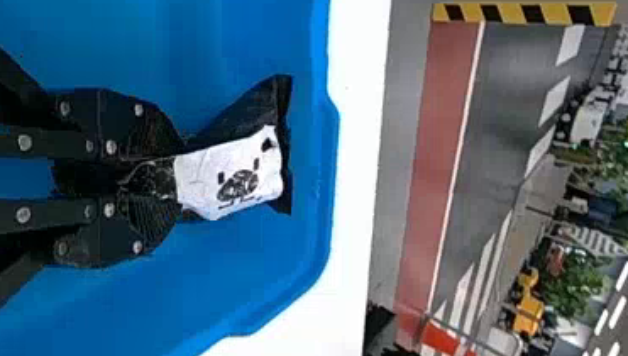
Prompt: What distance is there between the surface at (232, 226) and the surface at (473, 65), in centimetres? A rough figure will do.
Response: About 313 centimetres, straight-line.

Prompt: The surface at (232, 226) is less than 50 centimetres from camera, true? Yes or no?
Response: Yes.

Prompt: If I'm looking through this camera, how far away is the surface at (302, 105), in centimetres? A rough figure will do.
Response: Estimated at 21 centimetres.

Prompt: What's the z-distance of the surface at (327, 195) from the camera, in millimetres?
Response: The surface at (327, 195) sits about 233 millimetres away.

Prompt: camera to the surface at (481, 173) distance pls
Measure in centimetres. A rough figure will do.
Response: Around 407 centimetres.

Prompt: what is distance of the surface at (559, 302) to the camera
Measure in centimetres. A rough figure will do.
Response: I'd estimate 978 centimetres.

